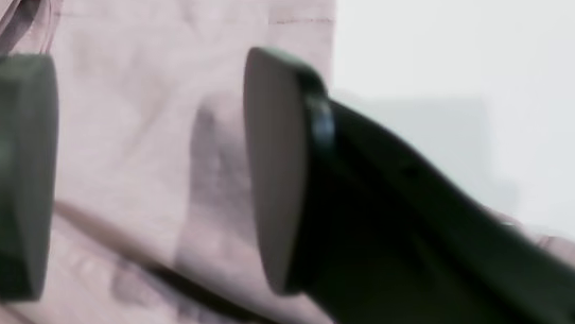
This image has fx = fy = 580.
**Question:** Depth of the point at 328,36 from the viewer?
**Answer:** 26.2 cm

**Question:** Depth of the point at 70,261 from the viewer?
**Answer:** 22.5 cm

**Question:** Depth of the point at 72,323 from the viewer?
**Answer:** 21.9 cm

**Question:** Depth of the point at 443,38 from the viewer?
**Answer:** 26.9 cm

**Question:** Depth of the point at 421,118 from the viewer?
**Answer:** 26.2 cm

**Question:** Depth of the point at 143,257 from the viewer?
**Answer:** 22.6 cm

